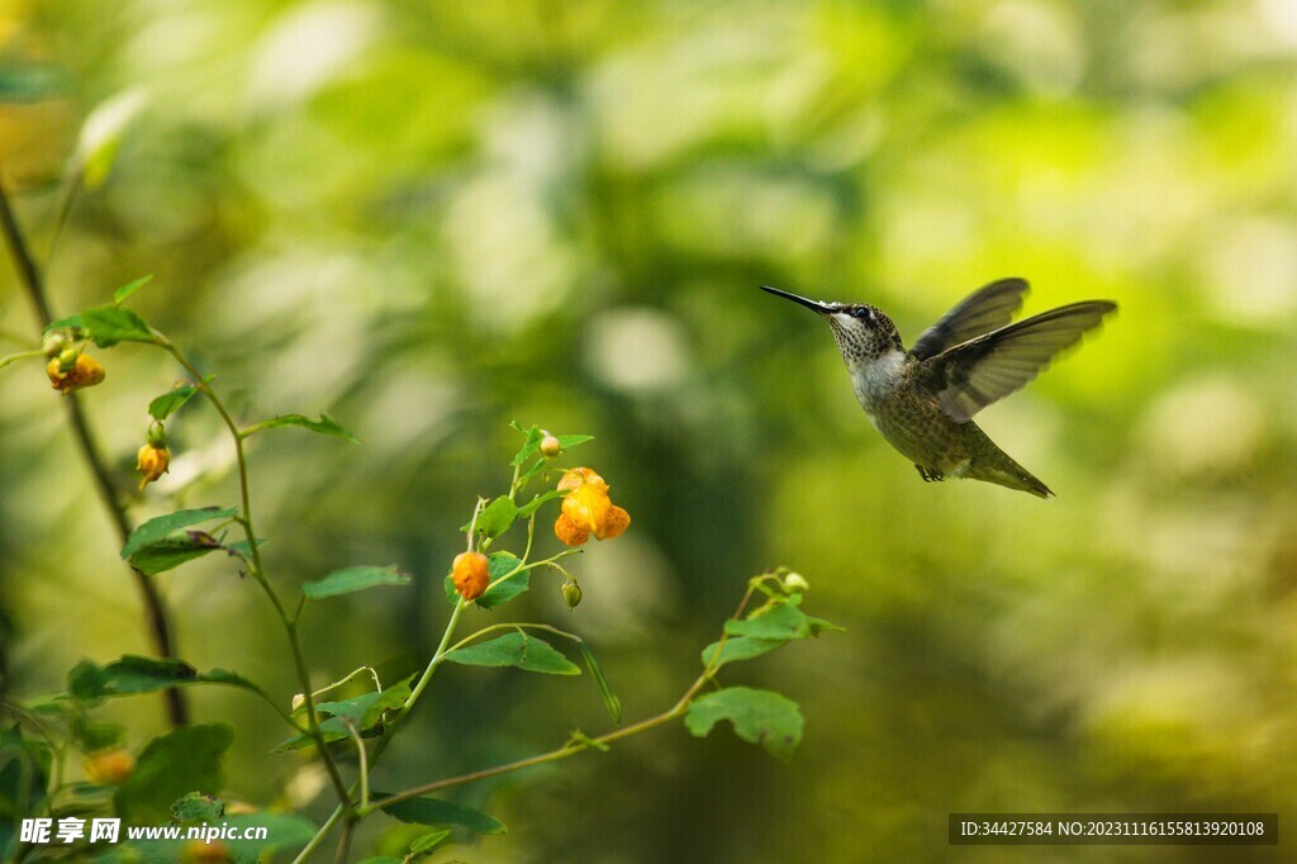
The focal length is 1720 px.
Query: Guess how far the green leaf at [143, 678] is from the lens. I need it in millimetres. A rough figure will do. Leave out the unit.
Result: 361
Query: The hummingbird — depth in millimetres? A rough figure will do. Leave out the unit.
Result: 495
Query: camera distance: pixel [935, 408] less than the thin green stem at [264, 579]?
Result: no
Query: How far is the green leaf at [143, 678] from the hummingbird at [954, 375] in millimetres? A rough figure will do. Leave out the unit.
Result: 245
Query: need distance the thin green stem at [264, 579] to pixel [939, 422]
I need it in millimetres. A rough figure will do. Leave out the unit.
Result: 216
